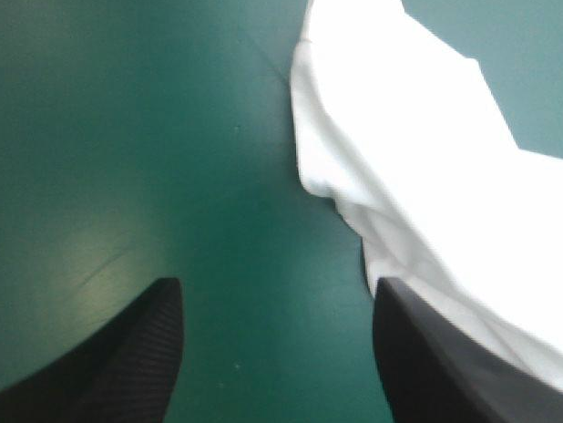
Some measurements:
The surface at [529, 65] — depth (centimeters)?

24.0cm

Estimate how far from the lens the surface at [376, 349] is. Answer in centimeters.

11.8cm

Tell me the distance from the viewpoint to the surface at [270, 256]. Answer in centimeters.

24.8cm

